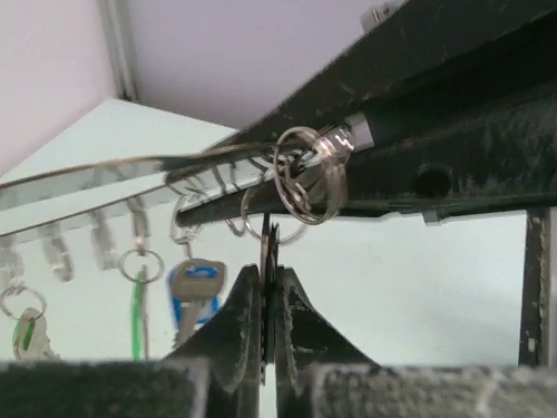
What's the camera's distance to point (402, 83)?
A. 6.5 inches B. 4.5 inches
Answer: B.
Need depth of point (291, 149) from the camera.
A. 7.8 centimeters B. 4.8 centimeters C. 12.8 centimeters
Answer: C.
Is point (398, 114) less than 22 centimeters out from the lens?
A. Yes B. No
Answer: A.
